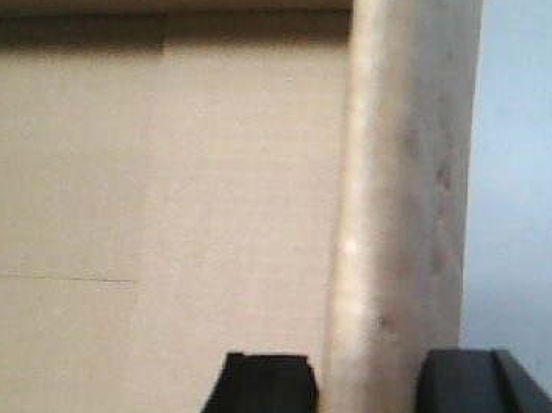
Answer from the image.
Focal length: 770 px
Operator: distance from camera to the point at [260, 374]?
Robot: 10.8 cm.
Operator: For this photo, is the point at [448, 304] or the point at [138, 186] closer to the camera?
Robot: The point at [448, 304].
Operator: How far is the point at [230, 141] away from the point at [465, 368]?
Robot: 24.5 cm.
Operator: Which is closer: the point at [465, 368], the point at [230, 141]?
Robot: The point at [465, 368].
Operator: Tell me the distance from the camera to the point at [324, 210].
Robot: 31.8 cm.
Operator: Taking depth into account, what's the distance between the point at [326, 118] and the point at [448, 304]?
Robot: 19.5 cm.
